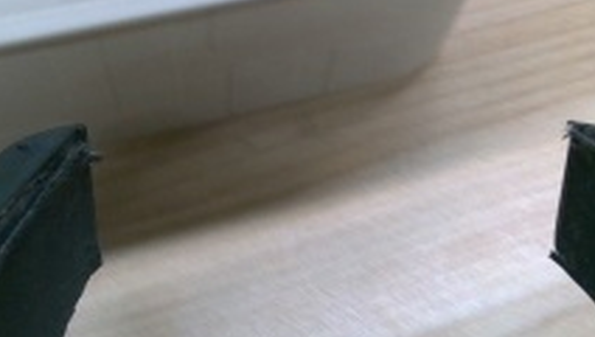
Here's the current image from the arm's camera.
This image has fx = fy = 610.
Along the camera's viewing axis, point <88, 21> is 98 mm out.
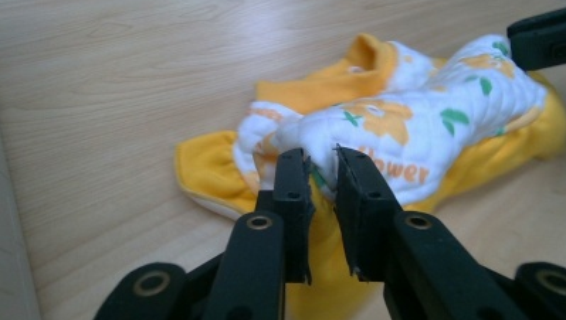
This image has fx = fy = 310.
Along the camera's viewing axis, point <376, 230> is 77 mm out.
